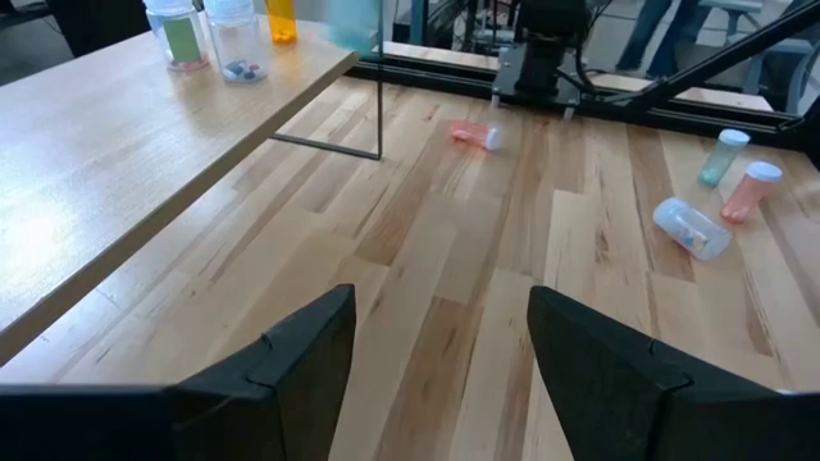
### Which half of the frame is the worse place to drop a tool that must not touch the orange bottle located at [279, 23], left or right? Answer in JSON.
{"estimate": "left"}

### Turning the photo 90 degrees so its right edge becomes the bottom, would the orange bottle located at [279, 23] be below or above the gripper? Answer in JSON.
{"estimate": "above"}

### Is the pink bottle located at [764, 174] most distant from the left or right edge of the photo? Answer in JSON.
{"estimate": "left"}

